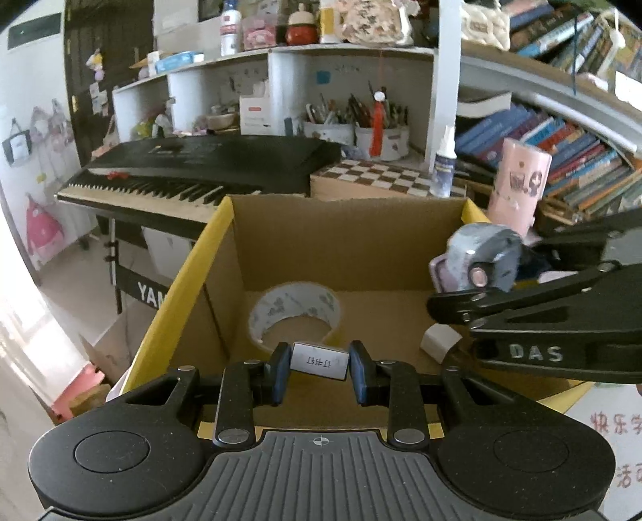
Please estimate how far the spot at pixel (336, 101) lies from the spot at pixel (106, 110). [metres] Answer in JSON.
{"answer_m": 1.435}
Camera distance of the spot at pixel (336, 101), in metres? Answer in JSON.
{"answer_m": 0.797}
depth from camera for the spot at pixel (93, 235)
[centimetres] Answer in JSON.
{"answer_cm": 188.0}
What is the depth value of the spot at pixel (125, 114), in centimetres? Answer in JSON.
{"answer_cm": 90.4}
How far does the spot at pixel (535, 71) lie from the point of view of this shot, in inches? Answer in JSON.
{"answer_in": 14.7}
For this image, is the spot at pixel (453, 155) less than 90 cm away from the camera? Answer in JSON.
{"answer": true}
